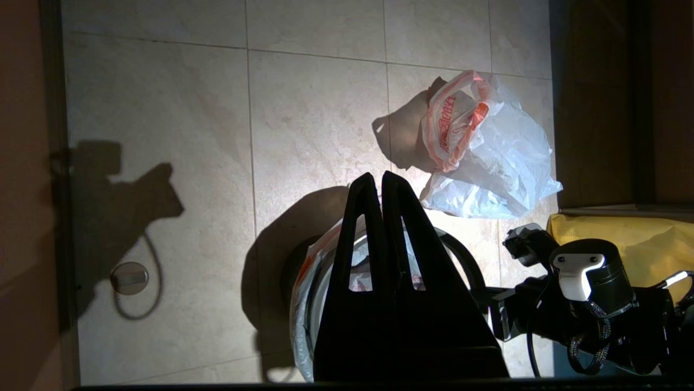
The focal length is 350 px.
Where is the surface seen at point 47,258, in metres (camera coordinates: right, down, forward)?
(-0.458, 0.092, 0.532)

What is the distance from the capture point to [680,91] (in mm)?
967

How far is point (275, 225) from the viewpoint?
72.9 centimetres

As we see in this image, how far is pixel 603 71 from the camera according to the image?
1.049 m

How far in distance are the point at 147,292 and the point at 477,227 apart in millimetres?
756

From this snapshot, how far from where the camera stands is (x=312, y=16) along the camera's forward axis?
0.766m

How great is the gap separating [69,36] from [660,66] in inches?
57.87

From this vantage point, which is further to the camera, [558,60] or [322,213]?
[558,60]

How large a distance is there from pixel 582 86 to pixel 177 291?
3.895ft

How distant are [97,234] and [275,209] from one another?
0.319 metres

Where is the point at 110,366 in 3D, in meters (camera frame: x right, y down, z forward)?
(-0.427, 0.303, 0.627)

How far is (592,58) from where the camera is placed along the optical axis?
3.401ft

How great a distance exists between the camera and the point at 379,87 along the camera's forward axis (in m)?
0.813

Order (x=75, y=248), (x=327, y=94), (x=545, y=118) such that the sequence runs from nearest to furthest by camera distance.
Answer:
(x=75, y=248) → (x=327, y=94) → (x=545, y=118)

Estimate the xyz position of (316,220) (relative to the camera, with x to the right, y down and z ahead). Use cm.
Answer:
(-6.5, 4.7, 75.6)

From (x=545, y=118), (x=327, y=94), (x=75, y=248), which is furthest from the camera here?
(x=545, y=118)

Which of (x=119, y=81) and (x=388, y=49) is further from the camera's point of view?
(x=388, y=49)

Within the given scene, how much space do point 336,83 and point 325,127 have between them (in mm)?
105

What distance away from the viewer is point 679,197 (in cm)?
97.6

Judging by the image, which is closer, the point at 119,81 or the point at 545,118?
the point at 119,81

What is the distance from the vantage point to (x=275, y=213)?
0.731m

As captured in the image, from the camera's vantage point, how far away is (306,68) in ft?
2.488

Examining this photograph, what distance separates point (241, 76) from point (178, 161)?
0.699 ft
